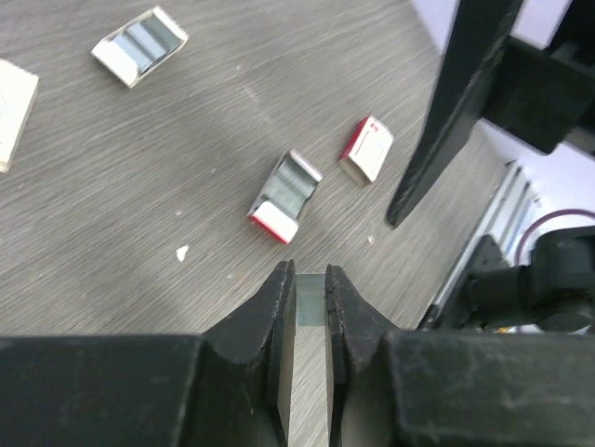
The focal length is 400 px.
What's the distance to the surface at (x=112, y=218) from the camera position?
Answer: approximately 249 millimetres
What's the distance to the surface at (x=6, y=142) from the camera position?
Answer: approximately 213 millimetres
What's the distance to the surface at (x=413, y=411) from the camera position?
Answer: approximately 31 millimetres
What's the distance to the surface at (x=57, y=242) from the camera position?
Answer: approximately 228 millimetres
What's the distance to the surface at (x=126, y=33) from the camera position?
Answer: approximately 275 millimetres
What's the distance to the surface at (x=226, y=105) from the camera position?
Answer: approximately 324 millimetres
